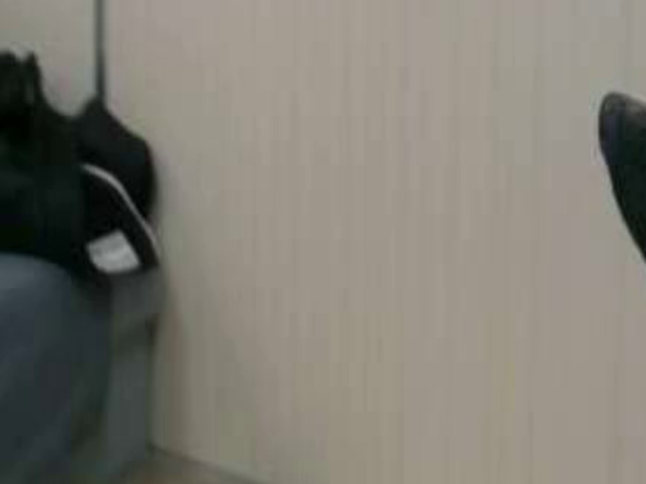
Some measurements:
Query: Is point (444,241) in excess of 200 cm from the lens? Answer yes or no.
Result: No
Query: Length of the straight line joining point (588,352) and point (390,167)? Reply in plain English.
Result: Somewhere around 27.5 cm.
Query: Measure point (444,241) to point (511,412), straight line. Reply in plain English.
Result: I'd say 16.9 cm.
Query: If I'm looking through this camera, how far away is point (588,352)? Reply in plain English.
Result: I'd say 91.8 cm.
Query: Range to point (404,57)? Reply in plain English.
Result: Approximately 95.3 cm.
